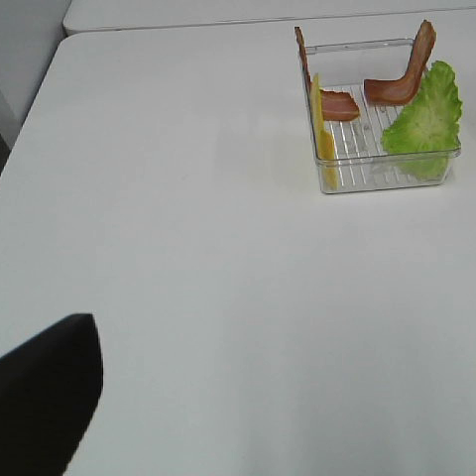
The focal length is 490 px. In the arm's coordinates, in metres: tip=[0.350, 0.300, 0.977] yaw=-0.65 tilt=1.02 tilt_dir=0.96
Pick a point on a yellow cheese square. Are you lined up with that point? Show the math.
Yellow cheese square: at (323, 134)
Going straight down, the gripper lands: below the picture
Gap right in the picture ~ 0.024 m
Gap up in the picture ~ 0.297 m
Picture right, in the arm's axes = (cos(yaw), sin(yaw)) = (cos(-0.65), sin(-0.65)) = (0.796, -0.605)
Picture up, in the arm's axes = (-sin(yaw), cos(yaw)) = (0.605, 0.796)
Move = gap right * picture right + gap up * picture up = 0.024 * (0.796, -0.605) + 0.297 * (0.605, 0.796) = (0.199, 0.222) m
Target = tip + move = (0.350, 0.300) + (0.199, 0.222) = (0.549, 0.522) m
Length of the move = sqrt(0.199**2 + 0.222**2) = 0.298 m
Lined up (within 0.02 m)? 0.298 >= 0.02, so no
